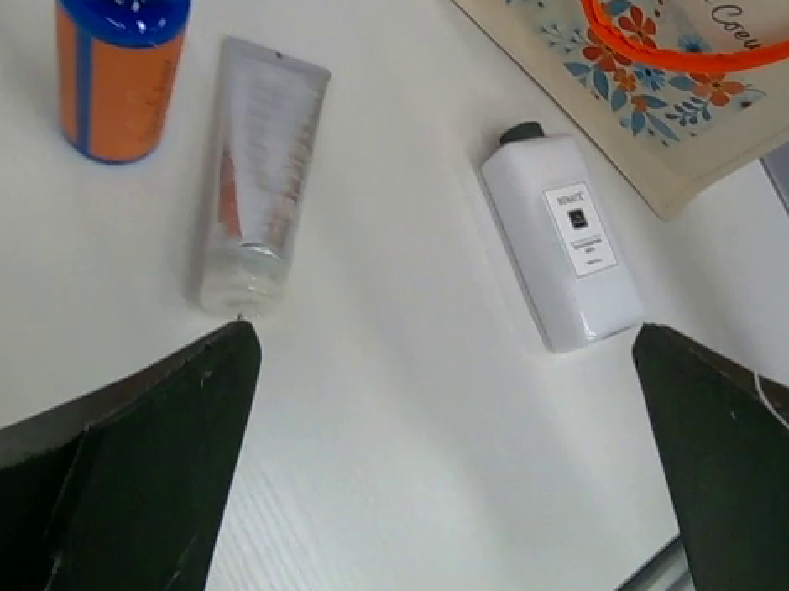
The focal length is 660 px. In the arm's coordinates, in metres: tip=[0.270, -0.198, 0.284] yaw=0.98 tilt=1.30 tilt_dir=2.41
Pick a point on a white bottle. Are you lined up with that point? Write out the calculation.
White bottle: pixel (566, 254)
Spot straight below the gripper: (229, 453)
Error right in the image: about 0.212 m
Error up in the image: about 0.152 m
Image right, in the arm's axes = (cos(yaw), sin(yaw)) = (cos(0.98), sin(0.98)) = (0.557, 0.830)
Image up, in the arm's axes = (-sin(yaw), cos(yaw)) = (-0.830, 0.557)
Move = error right * image right + error up * image up = 0.212 * (0.557, 0.830) + 0.152 * (-0.830, 0.557) = (-0.008, 0.261) m
Target = tip + move = (0.270, -0.198) + (-0.008, 0.261) = (0.262, 0.063) m
Distance to move = sqrt((-0.008)^2 + 0.261^2) = 0.261 m
Lined up (within 0.02 m)? 0.261 >= 0.02, so no
